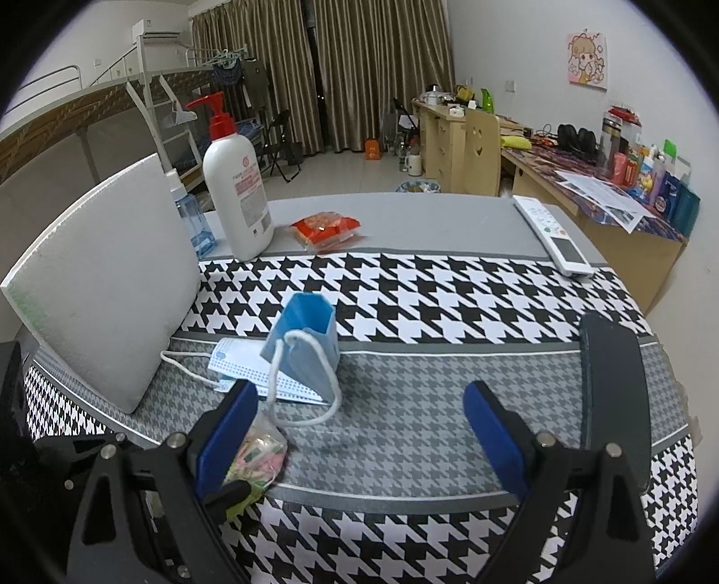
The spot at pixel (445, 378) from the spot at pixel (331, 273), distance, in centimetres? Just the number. 15
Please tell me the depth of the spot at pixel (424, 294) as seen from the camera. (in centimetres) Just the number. 24
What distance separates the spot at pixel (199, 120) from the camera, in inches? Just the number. 106
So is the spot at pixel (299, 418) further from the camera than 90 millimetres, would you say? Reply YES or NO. YES
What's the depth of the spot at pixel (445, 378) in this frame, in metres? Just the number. 0.18
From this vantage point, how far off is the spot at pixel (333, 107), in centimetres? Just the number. 284
